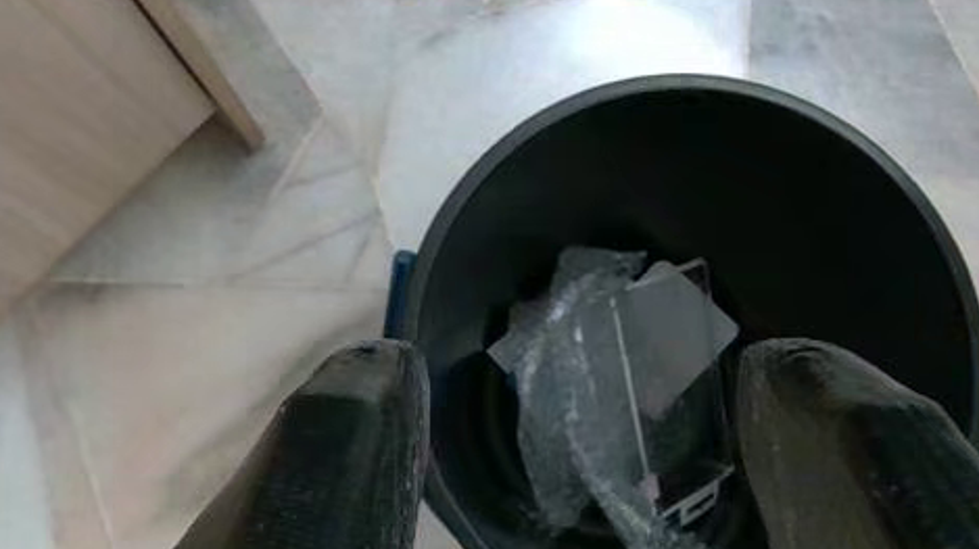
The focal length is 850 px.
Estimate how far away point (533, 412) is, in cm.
55.4
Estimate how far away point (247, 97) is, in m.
0.711
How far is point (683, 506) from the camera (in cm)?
59.1
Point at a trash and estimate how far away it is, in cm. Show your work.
Location: (608, 357)
Opposite edges: (611, 522), (613, 250)
Apparent size = sqrt((613 - 611)^2 + (522 - 250)^2) = 272 px
True size ≈ 18.2 cm
Distance = focal length * true size / apparent size = 850 * 18.2 / 272 = 56.9 cm
